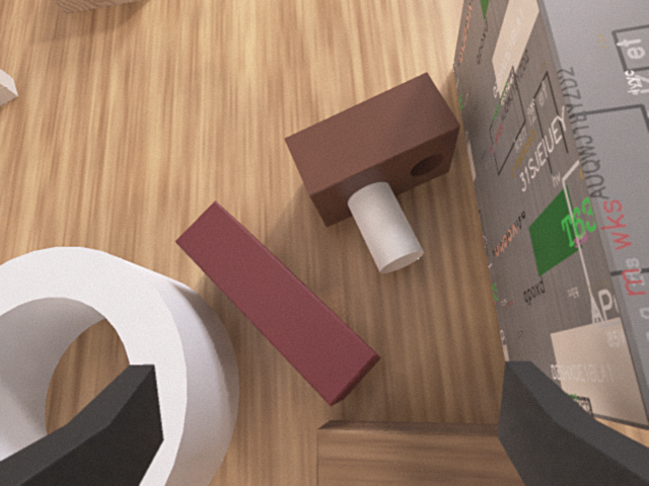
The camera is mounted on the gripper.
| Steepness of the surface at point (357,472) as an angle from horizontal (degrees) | 0 |
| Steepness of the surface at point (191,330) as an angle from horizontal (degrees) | 90 |
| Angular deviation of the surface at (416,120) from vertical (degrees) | 90 |
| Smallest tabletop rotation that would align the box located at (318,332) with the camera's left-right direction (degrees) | 44 |
